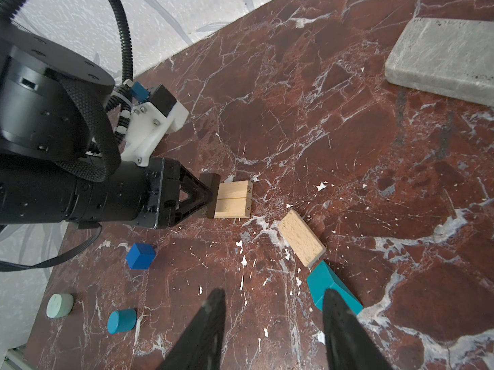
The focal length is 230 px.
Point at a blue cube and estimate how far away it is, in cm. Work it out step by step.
Location: (140, 256)
Endpoints: (129, 251), (151, 262)
Size in pixels = sqrt((151 - 129)**2 + (262 - 251)**2) = 25 px
Real size ~ 4.0 cm
Depth = focal length * real size / size in pixels = 230 * 4.0 / 25 = 36.8 cm
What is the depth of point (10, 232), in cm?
58.3
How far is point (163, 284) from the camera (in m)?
0.375
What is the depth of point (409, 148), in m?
0.257
